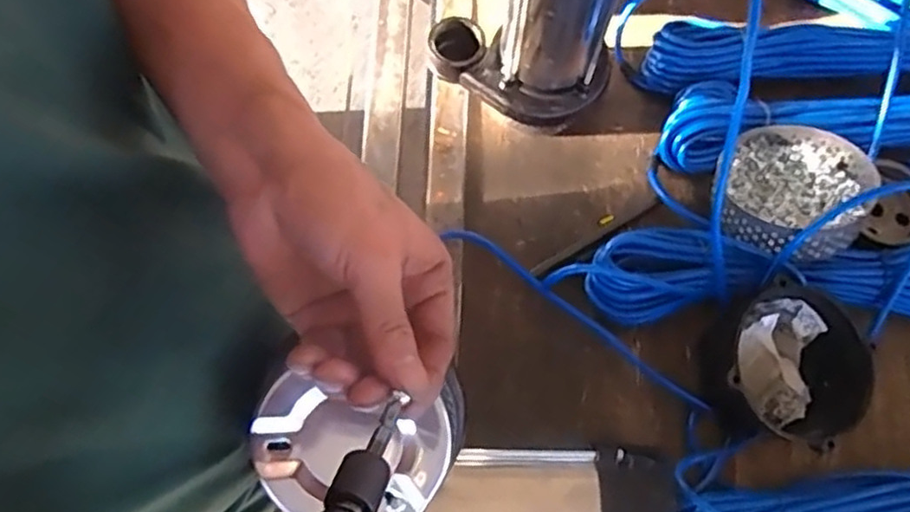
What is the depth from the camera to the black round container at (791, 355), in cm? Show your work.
Edges: (800, 284), (800, 442)
Physical span across the view: about 13.6 cm
Span in pixels = 442 - 284 = 158 px
Focal length: about 690 px
Distance = focal length * physical span / span in pixels = 690 * 13.6 / 158 = 59.4 cm
